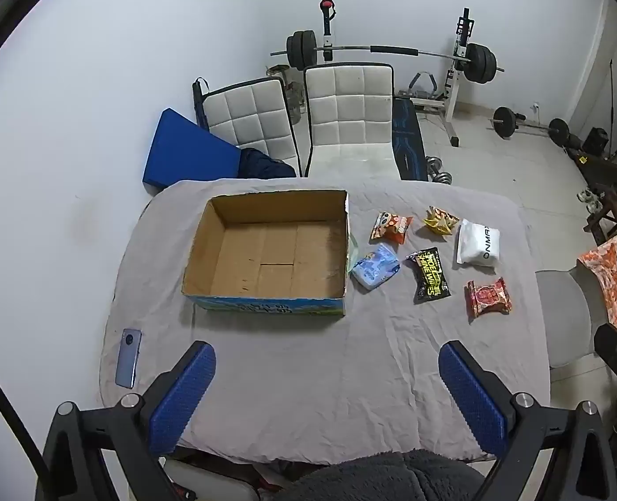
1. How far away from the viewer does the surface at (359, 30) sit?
Somewhere near 151.1 centimeters.
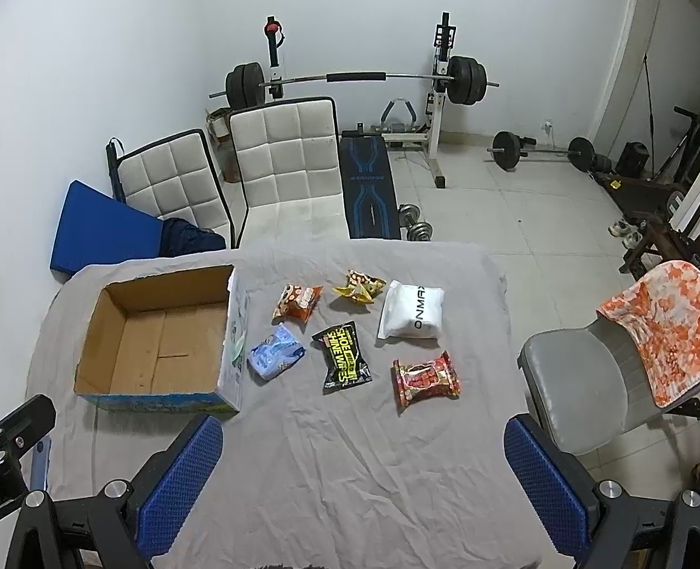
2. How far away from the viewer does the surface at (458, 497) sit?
Somewhere near 42.3 centimeters.
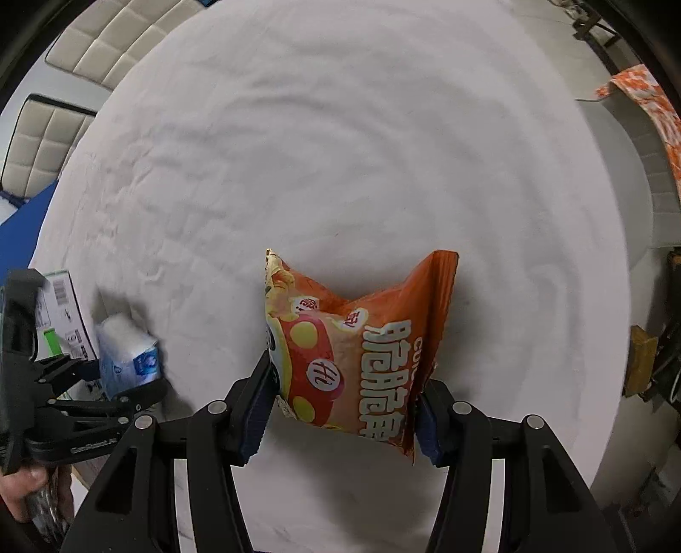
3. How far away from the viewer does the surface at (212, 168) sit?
Somewhere near 12.4 centimeters.
